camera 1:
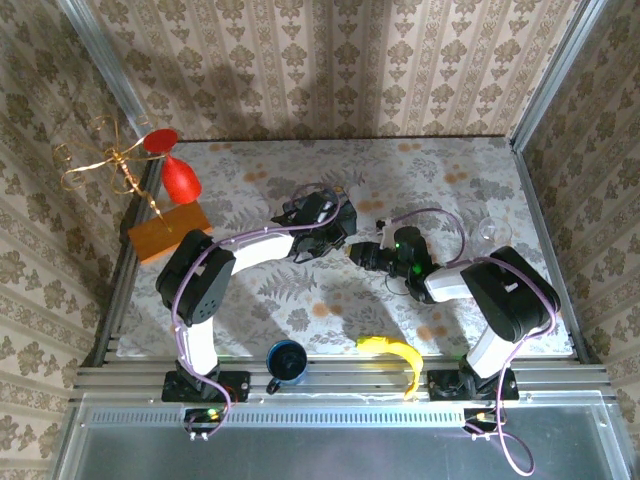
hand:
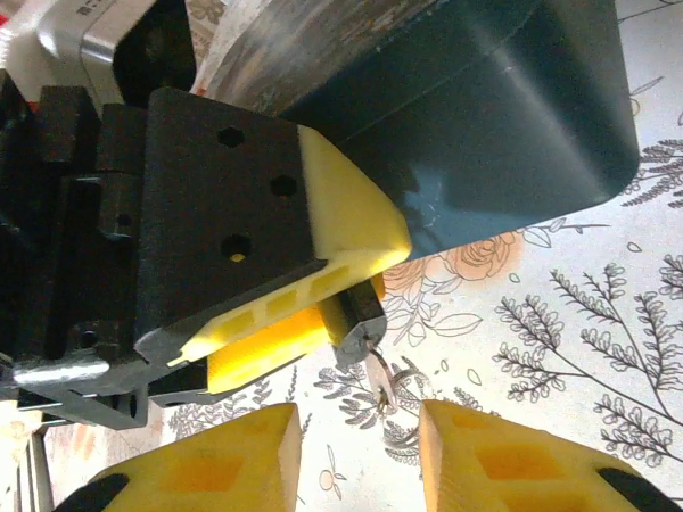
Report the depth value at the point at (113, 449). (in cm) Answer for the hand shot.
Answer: 37.8
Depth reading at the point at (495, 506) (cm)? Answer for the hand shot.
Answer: 5.5
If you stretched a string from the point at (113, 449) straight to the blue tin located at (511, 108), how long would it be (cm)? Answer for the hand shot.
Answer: 41.4
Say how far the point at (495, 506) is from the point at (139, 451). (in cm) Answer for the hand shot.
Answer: 35.1
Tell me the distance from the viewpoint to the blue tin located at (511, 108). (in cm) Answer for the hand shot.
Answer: 9.5
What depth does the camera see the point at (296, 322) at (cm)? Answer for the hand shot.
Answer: 13.1
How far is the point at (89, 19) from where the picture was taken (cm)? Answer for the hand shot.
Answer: 12.2
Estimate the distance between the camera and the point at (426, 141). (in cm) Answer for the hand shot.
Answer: 10.8
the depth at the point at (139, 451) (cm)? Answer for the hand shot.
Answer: 33.8
